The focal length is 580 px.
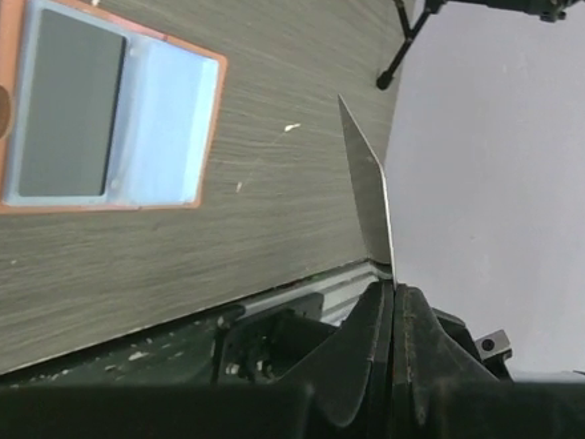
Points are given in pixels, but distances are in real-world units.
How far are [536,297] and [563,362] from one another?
9.5 centimetres

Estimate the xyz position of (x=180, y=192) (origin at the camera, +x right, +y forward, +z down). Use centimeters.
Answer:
(-7.1, 39.5, -1.8)

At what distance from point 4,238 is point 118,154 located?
0.234 ft

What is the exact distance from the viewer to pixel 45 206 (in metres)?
0.306

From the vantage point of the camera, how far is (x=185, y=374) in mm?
458

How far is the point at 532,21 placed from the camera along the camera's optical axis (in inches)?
28.38

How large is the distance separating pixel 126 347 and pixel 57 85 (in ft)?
0.577

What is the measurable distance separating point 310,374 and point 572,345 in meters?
0.748

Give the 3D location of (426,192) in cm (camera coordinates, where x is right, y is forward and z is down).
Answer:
(19.0, 79.7, -3.9)

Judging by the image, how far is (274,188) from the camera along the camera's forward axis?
52.2 cm

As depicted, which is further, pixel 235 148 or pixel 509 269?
pixel 509 269

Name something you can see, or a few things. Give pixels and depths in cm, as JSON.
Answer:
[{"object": "card holder", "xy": [162, 127], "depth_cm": 36.4}]

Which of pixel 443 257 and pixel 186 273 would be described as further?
pixel 443 257

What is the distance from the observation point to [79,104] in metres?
0.307

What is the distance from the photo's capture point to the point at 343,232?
0.700m

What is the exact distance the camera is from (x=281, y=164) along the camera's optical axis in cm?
52.2

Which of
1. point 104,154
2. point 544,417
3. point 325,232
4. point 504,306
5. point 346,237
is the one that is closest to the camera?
point 544,417

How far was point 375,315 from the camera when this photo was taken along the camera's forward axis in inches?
4.61
